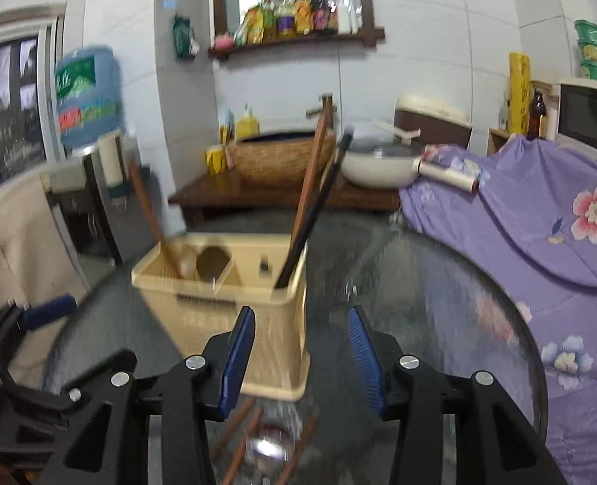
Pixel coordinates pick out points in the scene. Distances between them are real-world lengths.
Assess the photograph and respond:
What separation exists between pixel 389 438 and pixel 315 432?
74mm

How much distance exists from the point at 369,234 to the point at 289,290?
16.02 inches

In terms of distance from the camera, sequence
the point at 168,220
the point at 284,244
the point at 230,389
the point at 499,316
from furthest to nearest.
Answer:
the point at 168,220, the point at 499,316, the point at 284,244, the point at 230,389

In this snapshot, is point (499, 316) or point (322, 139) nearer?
point (322, 139)

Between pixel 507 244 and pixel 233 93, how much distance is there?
1.231 m

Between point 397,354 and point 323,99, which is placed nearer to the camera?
point 397,354

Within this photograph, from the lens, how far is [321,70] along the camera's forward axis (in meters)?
0.958

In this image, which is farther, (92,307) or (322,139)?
(92,307)

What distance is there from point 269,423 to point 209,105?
124.5 cm

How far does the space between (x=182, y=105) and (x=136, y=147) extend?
0.824 ft

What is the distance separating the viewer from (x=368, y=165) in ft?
2.297

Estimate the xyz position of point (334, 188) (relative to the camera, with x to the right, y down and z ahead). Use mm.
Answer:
(109, -168, 797)

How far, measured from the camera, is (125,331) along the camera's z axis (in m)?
0.334

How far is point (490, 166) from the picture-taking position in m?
0.694

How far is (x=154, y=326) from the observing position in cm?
34.6

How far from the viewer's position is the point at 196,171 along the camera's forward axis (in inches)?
41.38

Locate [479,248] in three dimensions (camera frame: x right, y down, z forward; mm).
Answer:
(463, 16, 558)

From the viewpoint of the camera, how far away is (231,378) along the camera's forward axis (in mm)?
76

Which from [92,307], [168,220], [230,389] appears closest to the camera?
[230,389]

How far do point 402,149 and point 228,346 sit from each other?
76.6 centimetres

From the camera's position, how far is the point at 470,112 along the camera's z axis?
87.7 centimetres

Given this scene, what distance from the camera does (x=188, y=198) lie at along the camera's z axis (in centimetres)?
86.5

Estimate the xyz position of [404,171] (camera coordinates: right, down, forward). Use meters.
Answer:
(0.298, -0.202, 0.684)
